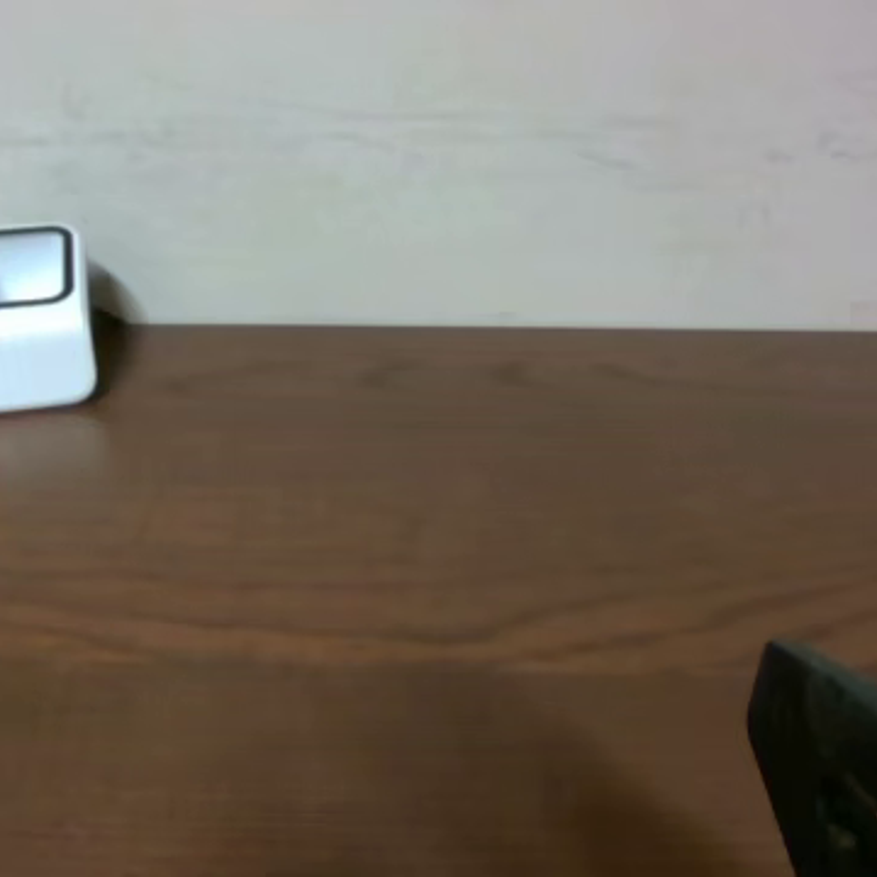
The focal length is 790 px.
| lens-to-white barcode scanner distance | 0.479m. |
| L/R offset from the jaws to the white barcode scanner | 0.198m to the left. |
